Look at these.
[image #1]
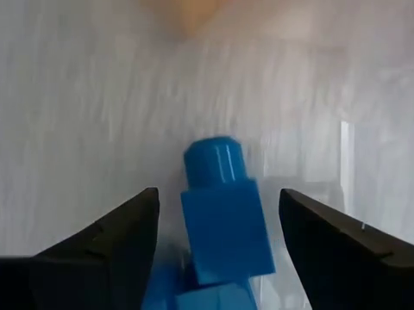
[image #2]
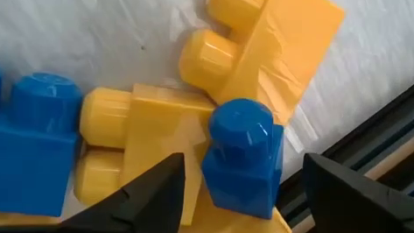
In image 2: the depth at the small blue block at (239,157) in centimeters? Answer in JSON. {"result_cm": 12.8}
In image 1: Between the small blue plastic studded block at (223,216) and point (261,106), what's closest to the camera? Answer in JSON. {"result": "small blue plastic studded block at (223,216)"}
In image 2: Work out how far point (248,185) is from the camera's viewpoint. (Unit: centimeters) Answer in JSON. {"result_cm": 13.5}
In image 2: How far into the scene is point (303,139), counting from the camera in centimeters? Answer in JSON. {"result_cm": 19.5}
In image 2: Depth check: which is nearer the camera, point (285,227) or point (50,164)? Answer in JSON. {"result": "point (50,164)"}
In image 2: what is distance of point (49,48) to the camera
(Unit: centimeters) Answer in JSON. {"result_cm": 13.9}
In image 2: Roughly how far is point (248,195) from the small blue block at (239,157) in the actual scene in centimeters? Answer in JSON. {"result_cm": 2.5}
